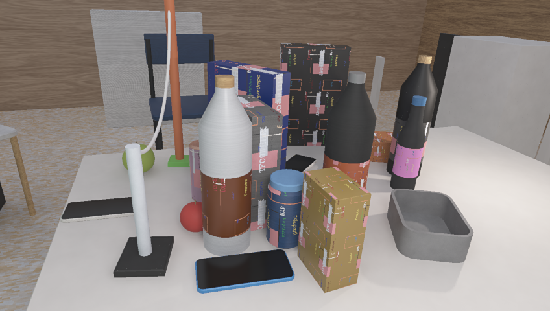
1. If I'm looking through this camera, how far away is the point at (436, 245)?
Somewhere near 25.6 in.
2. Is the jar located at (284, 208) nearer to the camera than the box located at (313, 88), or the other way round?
The jar is closer.
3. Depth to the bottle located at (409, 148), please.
About 33.7 in.
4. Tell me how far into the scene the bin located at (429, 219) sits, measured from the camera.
The camera is 31.0 in from the bin located at (429, 219).
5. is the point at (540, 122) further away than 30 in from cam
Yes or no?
yes
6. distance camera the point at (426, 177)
It's about 38.6 in away.
